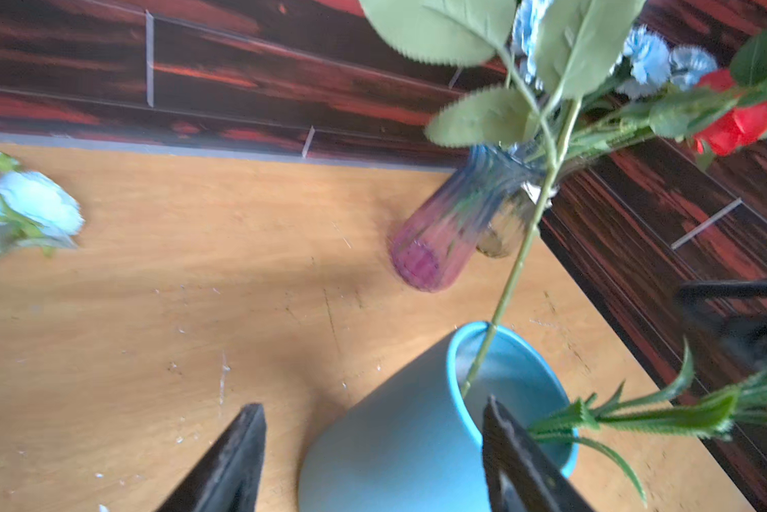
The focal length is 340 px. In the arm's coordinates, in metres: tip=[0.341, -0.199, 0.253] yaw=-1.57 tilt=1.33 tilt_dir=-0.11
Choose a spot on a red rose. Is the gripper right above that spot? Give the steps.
Red rose: pixel (743, 124)
Spot straight below the gripper: below the picture
Offset right in the picture ~ 0.334 m
Offset up in the picture ~ 0.251 m
Picture right, in the arm's axes = (cos(yaw), sin(yaw)) = (cos(-1.57), sin(-1.57)) = (0.001, -1.000)
Picture up, in the arm's axes = (-sin(yaw), cos(yaw)) = (1.000, 0.001)
Move = offset right * picture right + offset up * picture up = 0.334 * (0.001, -1.000) + 0.251 * (1.000, 0.001) = (0.251, -0.334) m
New position = tip + move = (0.341, -0.199) + (0.251, -0.334) = (0.592, -0.533) m
Distance to move = sqrt(0.251**2 + (-0.334)**2) = 0.418 m
Lined up (within 0.02 m)? 0.418 >= 0.02, so no
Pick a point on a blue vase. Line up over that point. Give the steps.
Blue vase: pixel (392, 467)
Spot straight below the gripper: below the picture
Offset right in the picture ~ 0.052 m
Offset up in the picture ~ 0.014 m
Picture right, in the arm's axes = (cos(yaw), sin(yaw)) = (cos(-1.57), sin(-1.57)) = (0.001, -1.000)
Picture up, in the arm's axes = (-sin(yaw), cos(yaw)) = (1.000, 0.001)
Move = offset right * picture right + offset up * picture up = 0.052 * (0.001, -1.000) + 0.014 * (1.000, 0.001) = (0.014, -0.052) m
New position = tip + move = (0.341, -0.199) + (0.014, -0.052) = (0.355, -0.251) m
Distance to move = sqrt(0.014**2 + (-0.052)**2) = 0.054 m
Already lined up (within 0.02 m)? 0.054 >= 0.02, so no
